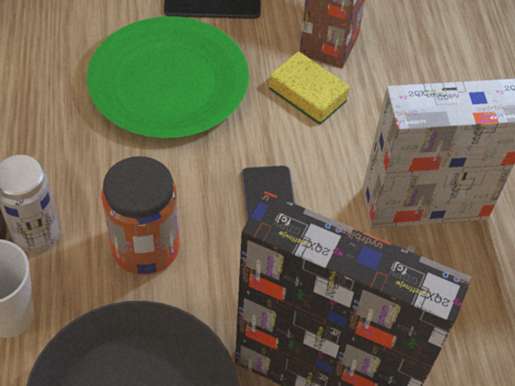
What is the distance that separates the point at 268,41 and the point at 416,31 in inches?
9.21

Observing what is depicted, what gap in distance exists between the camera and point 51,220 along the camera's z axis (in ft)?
3.639

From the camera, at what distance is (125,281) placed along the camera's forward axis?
3.697 feet

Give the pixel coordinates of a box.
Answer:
[440,153]

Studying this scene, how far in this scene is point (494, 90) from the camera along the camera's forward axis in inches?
41.39

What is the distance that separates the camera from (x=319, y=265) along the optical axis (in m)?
0.806

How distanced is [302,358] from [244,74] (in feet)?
1.610

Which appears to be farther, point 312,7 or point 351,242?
point 312,7

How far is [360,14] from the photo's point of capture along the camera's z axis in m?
1.329

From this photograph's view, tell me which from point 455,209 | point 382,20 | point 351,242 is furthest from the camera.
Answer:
point 382,20

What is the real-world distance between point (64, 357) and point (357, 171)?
1.539 feet

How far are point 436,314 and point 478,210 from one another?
1.400 ft

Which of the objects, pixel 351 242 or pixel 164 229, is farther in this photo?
pixel 164 229

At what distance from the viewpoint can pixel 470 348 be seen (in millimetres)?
1094

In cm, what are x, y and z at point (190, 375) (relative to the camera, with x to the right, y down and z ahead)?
(-7.9, 21.6, 105.5)

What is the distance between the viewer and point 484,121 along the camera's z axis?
3.358ft

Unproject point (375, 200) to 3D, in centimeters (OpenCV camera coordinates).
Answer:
(15.2, 1.0, 114.9)

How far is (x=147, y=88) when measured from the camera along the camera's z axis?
4.278 ft
